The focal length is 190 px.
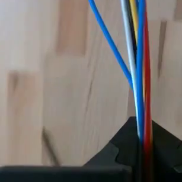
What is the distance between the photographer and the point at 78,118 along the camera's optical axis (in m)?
0.185

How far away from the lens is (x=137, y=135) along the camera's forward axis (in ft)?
0.260

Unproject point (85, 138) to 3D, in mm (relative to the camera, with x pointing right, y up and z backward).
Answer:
(-5, -45, -185)

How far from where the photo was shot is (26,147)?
0.209 metres

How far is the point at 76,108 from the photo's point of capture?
18.4cm

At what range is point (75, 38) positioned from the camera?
0.578 feet

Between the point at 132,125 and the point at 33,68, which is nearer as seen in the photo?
the point at 132,125

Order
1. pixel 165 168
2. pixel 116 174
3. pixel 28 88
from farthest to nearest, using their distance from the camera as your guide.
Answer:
1. pixel 28 88
2. pixel 165 168
3. pixel 116 174

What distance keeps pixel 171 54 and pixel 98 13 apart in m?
0.071

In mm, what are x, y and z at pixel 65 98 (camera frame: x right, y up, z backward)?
(-23, -7, -186)

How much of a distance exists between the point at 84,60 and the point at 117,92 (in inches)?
1.62

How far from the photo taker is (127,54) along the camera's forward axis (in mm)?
161

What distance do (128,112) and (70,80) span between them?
0.060 m

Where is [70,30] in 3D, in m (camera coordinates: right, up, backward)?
(-0.017, 0.054, -0.177)

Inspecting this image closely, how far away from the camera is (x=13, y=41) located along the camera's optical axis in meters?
0.199

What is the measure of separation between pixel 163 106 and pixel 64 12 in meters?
0.121

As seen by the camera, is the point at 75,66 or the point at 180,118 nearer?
the point at 180,118

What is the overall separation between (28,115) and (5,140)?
0.138 ft

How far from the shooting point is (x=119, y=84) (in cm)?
16.7

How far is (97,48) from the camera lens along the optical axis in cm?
17.0

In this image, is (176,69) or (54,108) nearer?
(176,69)

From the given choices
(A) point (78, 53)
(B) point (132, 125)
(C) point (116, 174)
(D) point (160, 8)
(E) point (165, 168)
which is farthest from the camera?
(A) point (78, 53)
